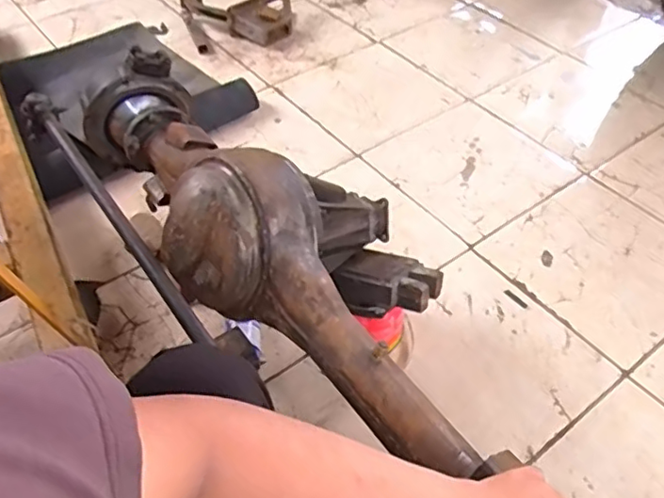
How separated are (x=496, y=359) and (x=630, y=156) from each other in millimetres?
656

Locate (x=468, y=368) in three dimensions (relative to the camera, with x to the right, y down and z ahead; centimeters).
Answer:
(24.8, 21.7, 106.0)

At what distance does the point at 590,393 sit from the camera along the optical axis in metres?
1.009

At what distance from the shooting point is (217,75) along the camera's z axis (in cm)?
154.1

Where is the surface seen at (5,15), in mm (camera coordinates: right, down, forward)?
(-888, -635, 1679)

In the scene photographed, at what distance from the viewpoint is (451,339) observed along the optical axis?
3.607ft

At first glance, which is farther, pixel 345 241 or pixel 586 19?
pixel 586 19

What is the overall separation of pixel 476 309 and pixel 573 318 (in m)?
0.186

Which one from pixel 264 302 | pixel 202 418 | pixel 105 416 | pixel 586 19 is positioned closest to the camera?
pixel 105 416

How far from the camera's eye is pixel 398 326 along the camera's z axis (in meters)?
1.052

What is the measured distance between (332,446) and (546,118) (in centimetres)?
128.0

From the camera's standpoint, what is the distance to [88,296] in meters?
1.152

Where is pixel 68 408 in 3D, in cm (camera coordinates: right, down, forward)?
(-11.4, 6.9, 26.1)

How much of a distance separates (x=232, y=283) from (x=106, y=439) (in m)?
0.546

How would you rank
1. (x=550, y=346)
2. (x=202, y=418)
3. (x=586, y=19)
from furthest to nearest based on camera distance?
1. (x=586, y=19)
2. (x=550, y=346)
3. (x=202, y=418)

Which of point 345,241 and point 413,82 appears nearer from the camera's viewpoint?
point 345,241

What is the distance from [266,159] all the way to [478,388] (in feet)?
1.794

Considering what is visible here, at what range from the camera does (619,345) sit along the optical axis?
107.1 centimetres

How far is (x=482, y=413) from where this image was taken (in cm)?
99.8

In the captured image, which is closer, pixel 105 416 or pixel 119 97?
pixel 105 416

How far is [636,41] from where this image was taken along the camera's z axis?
1.670m

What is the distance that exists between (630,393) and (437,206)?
1.785ft

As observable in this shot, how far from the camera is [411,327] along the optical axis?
1.106 metres
